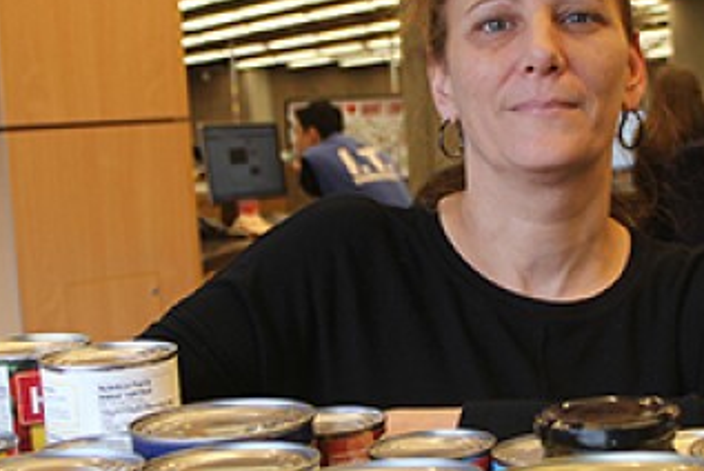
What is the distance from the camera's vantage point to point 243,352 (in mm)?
1694

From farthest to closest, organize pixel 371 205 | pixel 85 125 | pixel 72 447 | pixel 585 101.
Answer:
pixel 85 125 → pixel 371 205 → pixel 585 101 → pixel 72 447

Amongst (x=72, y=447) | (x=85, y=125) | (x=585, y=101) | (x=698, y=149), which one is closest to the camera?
(x=72, y=447)

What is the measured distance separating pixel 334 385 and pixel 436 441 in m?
0.86

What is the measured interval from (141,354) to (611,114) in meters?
0.75

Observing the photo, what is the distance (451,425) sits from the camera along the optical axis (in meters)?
1.20

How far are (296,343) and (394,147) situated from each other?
1086cm

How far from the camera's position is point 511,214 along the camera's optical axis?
1664mm

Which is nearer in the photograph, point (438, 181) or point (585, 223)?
point (585, 223)

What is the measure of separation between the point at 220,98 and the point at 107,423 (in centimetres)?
2471

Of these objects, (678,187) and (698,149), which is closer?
(678,187)

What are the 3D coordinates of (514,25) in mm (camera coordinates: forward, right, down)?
(1602, 192, -249)

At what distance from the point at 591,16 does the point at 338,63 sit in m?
25.5

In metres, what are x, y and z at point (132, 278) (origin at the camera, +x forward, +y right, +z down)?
(3.39, -0.56, 0.11)

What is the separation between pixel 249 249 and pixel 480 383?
0.39 meters

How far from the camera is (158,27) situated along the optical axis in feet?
11.3

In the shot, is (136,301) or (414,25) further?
(136,301)

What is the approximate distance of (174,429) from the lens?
3.01 ft

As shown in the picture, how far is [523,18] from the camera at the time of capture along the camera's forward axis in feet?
5.25

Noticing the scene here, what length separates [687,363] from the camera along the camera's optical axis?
66.3 inches

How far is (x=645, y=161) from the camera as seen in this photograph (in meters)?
2.53

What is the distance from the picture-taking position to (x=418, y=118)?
92.4 inches

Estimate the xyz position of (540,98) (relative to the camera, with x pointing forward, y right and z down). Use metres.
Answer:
(1.54, 0.21, -0.16)
